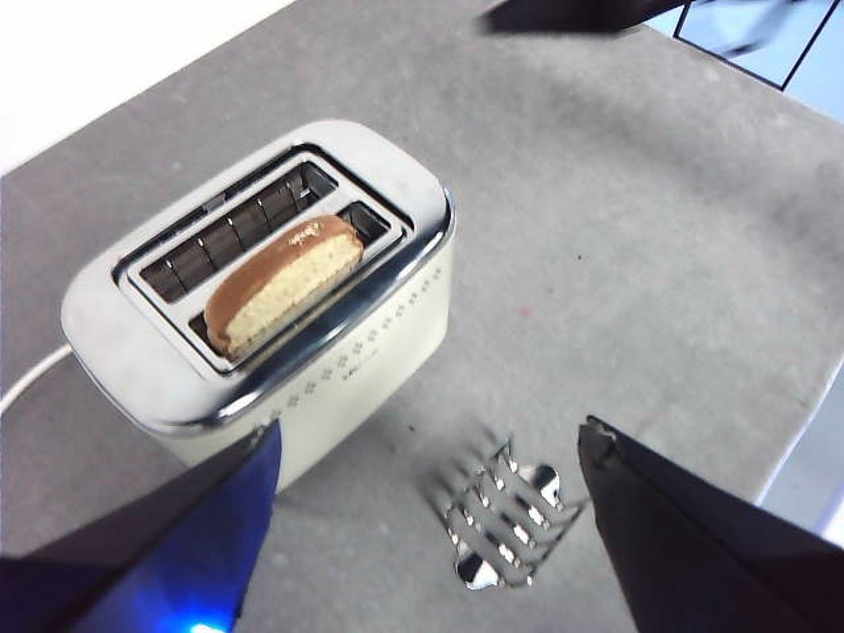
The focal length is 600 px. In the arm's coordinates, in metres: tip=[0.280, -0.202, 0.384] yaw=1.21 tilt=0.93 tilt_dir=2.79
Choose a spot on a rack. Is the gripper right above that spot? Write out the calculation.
Rack: pixel (508, 529)
Spot straight below the gripper: (441, 627)
Error right in the image ≈ 0.054 m
Error up in the image ≈ 0.070 m
Image right, in the arm's axes = (cos(yaw), sin(yaw)) = (cos(1.21), sin(1.21)) = (0.353, 0.936)
Image up, in the arm's axes = (-sin(yaw), cos(yaw)) = (-0.936, 0.353)
Move = error right × image right + error up × image up = 0.054 × (0.353, 0.936) + 0.070 × (-0.936, 0.353) = (-0.046, 0.075) m
Target = tip + move = (0.280, -0.202) + (-0.046, 0.075) = (0.234, -0.127) m
Distance to move = √((-0.046)² + 0.075²) = 0.088 m
Lined up (within 0.02 m)? 0.088 ≥ 0.02, so no
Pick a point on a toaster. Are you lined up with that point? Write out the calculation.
Toaster: pixel (397, 198)
Spot straight below the gripper: (441, 627)
Error right in the image ≈ -0.027 m
Error up in the image ≈ 0.248 m
Image right, in the arm's axes = (cos(yaw), sin(yaw)) = (cos(1.21), sin(1.21)) = (0.353, 0.936)
Image up, in the arm's axes = (-sin(yaw), cos(yaw)) = (-0.936, 0.353)
Move = error right × image right + error up × image up = -0.027 × (0.353, 0.936) + 0.248 × (-0.936, 0.353) = (-0.242, 0.062) m
Target = tip + move = (0.280, -0.202) + (-0.242, 0.062) = (0.038, -0.140) m
Distance to move = √((-0.242)² + 0.062²) = 0.250 m
Lined up (within 0.02 m)? 0.250 ≥ 0.02, so no
